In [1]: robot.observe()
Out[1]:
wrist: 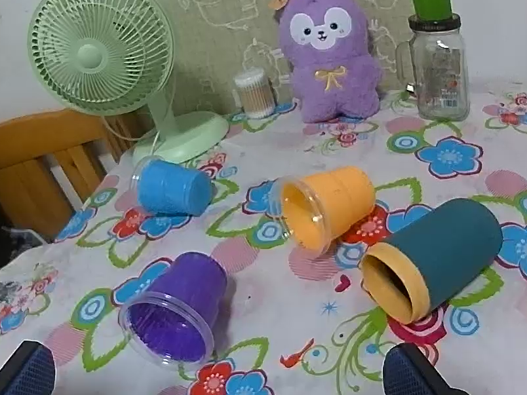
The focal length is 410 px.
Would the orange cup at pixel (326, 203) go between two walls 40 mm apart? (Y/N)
N
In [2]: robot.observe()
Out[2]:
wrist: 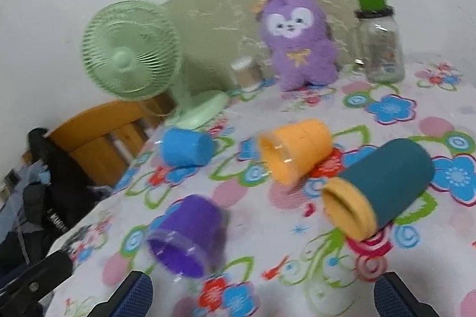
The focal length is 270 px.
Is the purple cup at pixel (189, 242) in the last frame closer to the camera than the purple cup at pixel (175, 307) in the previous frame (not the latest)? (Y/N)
Y
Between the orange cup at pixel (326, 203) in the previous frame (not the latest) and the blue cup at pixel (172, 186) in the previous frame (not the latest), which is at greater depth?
The blue cup
